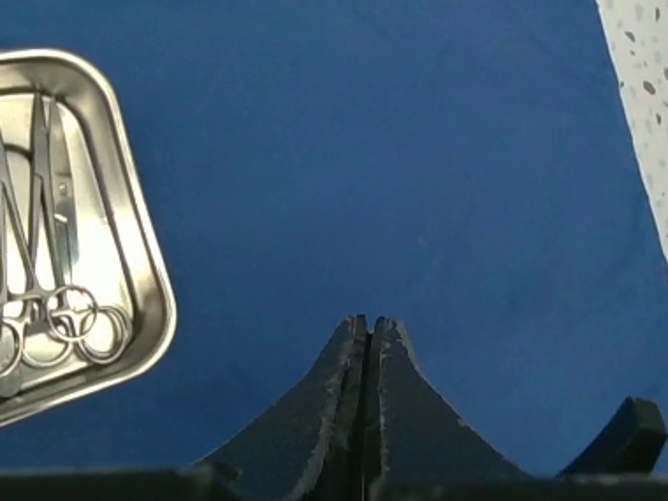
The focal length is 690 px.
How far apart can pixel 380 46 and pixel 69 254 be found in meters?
0.252

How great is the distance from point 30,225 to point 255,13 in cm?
18.9

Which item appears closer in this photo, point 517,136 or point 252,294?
point 252,294

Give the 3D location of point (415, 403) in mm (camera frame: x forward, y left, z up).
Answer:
(95, -11, -21)

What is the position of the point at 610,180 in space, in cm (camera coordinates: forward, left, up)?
(59.7, -25.2, 6.4)

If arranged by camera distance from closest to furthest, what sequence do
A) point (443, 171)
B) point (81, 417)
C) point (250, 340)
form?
point (81, 417), point (250, 340), point (443, 171)

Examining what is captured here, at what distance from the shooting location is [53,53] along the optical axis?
331mm

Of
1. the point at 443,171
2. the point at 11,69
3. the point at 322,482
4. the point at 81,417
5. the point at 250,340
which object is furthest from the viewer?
the point at 443,171

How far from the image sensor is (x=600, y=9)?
2.050 ft

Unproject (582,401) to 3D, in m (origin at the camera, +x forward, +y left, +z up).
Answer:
(0.545, -0.202, -0.123)

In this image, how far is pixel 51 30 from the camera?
1.225ft

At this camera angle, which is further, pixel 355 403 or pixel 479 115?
pixel 479 115

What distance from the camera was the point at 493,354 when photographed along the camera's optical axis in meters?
0.502

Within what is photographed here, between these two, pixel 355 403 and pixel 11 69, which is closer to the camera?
pixel 355 403

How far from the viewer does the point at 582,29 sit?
605mm

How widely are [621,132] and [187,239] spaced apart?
1.401 ft

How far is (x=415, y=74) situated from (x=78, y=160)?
244 millimetres

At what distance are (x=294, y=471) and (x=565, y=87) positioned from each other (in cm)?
57.4

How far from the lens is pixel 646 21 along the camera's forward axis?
2.216 feet

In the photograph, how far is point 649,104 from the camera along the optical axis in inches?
25.89

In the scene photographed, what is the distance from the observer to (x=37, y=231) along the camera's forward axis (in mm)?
360

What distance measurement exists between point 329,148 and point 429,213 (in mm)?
90

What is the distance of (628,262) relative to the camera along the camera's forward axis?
0.596 metres
